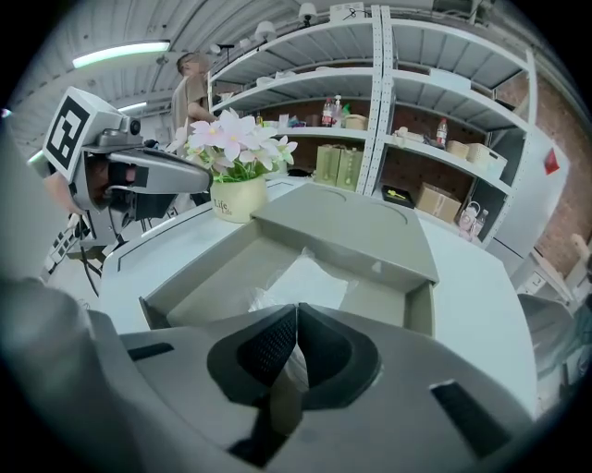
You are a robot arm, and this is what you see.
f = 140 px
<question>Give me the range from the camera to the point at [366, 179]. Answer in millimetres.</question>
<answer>Somewhere near 856 mm.</answer>
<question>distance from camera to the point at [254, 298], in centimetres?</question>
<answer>It's about 13.4 cm away.</answer>
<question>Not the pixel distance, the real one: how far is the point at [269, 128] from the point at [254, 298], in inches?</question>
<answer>Looks like 9.4 in.</answer>
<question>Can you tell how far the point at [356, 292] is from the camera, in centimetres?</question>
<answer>About 14.2 cm.</answer>
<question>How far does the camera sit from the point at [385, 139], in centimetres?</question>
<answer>About 65.7 cm from the camera.</answer>
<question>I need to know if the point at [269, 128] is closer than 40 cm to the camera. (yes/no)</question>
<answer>yes</answer>
